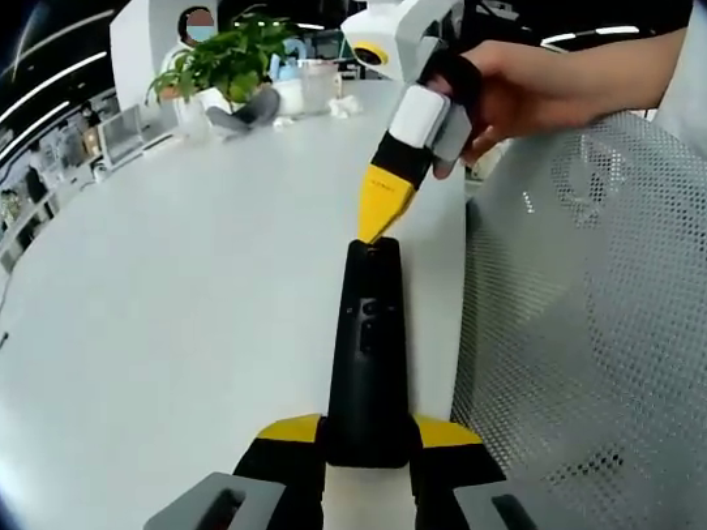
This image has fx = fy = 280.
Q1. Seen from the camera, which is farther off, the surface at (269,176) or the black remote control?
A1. The surface at (269,176).

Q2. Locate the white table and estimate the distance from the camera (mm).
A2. (162,321), 171mm

